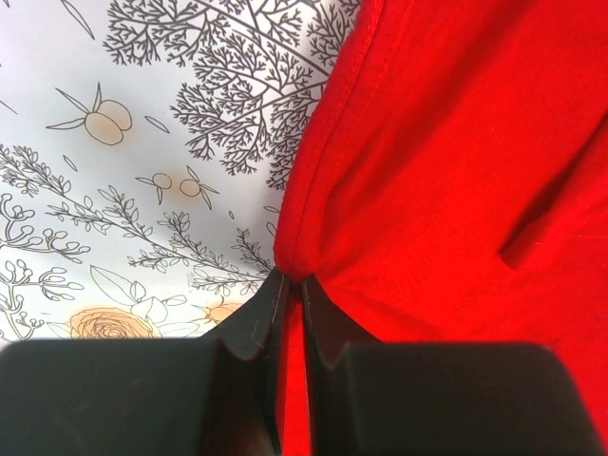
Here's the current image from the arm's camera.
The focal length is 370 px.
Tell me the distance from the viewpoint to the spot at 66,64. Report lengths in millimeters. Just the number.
98

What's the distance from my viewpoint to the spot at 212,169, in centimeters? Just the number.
12.0

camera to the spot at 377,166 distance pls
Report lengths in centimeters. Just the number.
11.8

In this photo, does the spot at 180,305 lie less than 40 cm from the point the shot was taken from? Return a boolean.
true

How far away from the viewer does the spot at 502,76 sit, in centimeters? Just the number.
10.1

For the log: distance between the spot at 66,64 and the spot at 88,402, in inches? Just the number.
3.9

